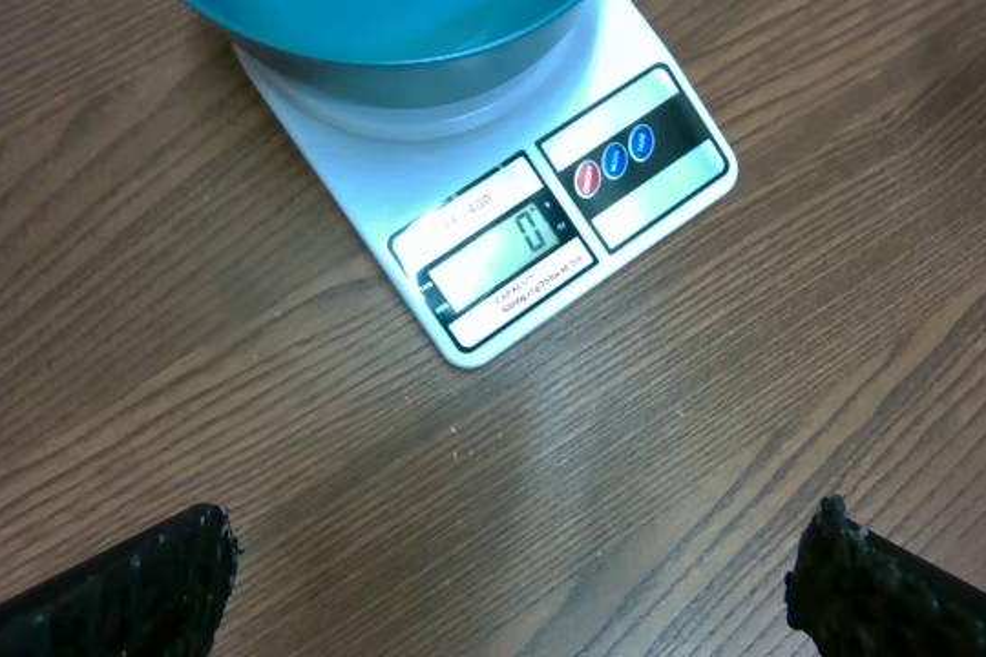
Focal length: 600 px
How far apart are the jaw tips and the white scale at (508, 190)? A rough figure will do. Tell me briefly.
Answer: I'd put it at 0.17 m.
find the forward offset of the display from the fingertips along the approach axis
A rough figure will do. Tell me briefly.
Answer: Approx. 0.16 m.
